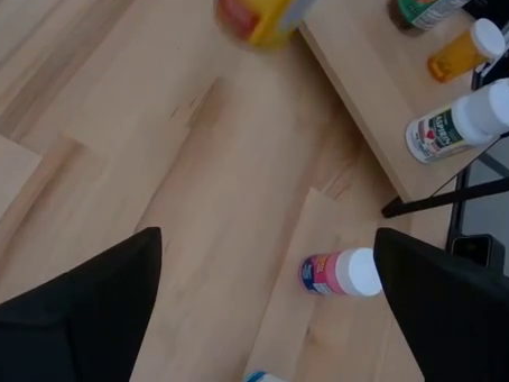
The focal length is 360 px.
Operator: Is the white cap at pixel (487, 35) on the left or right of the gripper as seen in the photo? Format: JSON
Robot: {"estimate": "right"}
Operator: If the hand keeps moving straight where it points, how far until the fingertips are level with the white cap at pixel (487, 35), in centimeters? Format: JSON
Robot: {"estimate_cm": 32.3}
